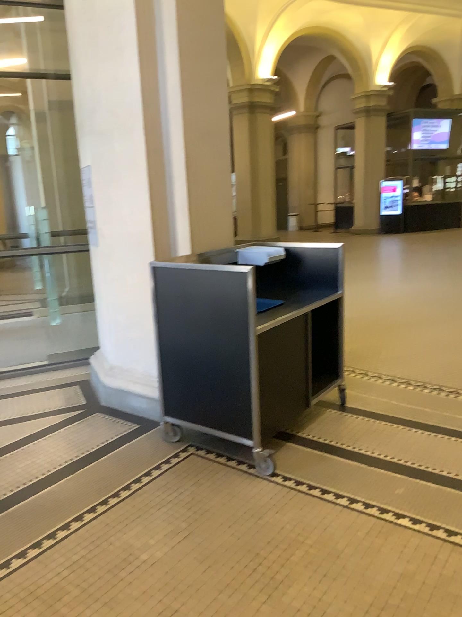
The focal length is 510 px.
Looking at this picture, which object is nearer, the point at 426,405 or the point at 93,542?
the point at 93,542

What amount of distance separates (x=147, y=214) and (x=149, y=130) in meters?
0.56

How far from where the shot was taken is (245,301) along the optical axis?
2.76 m

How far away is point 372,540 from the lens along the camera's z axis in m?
2.32

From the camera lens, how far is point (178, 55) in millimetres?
3383

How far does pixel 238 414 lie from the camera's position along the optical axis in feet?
9.67

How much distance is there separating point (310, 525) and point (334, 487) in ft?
1.18

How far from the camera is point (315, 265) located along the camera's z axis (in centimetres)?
380

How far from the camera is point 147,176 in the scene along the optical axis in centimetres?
348

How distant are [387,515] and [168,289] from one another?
168 cm

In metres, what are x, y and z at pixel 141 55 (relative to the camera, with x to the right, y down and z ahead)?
(-0.58, -1.63, 3.40)

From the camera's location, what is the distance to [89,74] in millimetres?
3566

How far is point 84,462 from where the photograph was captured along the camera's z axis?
3109 mm

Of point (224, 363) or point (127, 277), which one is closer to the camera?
point (224, 363)

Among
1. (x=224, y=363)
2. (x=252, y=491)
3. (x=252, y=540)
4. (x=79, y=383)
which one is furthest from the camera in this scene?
(x=79, y=383)

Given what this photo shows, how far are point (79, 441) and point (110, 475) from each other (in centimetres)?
54

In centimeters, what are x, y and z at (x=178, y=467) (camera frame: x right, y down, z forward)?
(-31, 98, 302)

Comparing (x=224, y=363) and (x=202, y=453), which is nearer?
(x=224, y=363)

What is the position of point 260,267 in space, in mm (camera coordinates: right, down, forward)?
(222, -254, 3811)

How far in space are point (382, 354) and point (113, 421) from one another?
2.56 metres

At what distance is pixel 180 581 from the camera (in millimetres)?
2127

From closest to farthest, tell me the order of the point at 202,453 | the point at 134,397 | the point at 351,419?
the point at 202,453 → the point at 351,419 → the point at 134,397

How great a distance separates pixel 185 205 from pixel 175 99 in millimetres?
696
